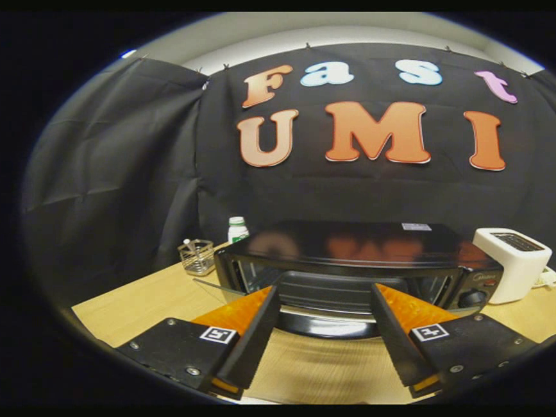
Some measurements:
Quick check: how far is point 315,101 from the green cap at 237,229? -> Approximately 62.6 cm.
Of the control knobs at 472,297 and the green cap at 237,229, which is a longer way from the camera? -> The green cap.
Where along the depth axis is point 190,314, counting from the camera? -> Approximately 40.0 cm.
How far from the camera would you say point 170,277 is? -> Approximately 61.0 cm.
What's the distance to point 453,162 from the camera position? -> Approximately 50.9 cm.
